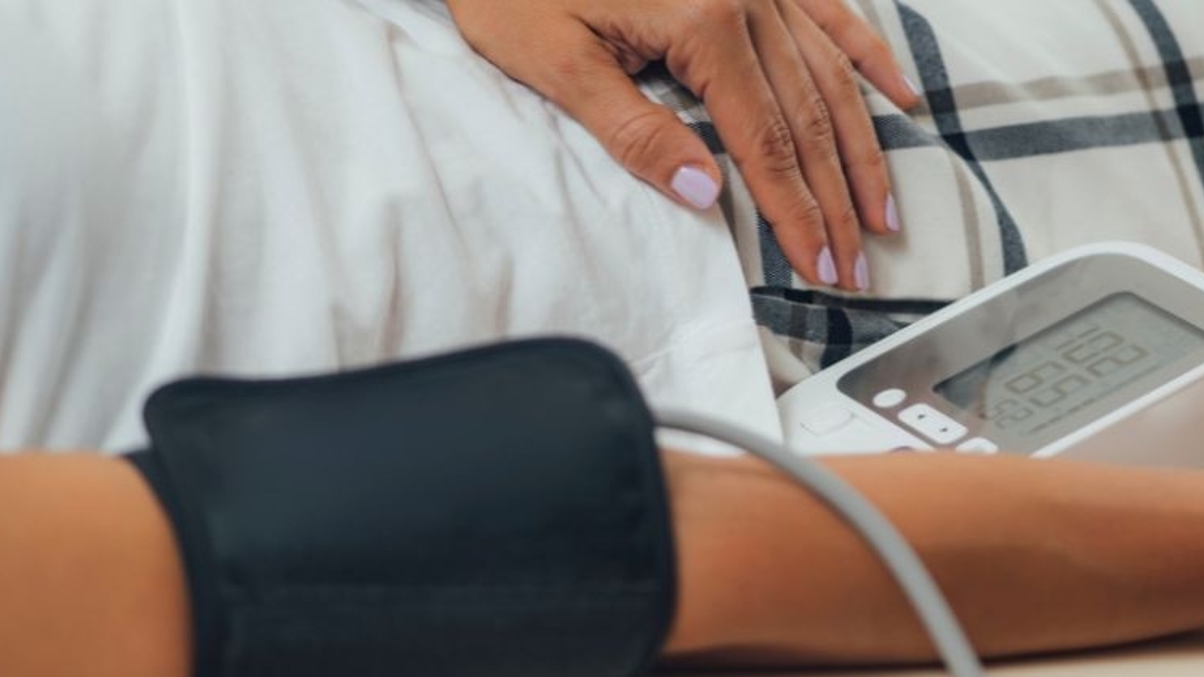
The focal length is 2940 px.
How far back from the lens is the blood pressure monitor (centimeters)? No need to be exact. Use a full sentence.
The blood pressure monitor sits 85 cm from the camera.

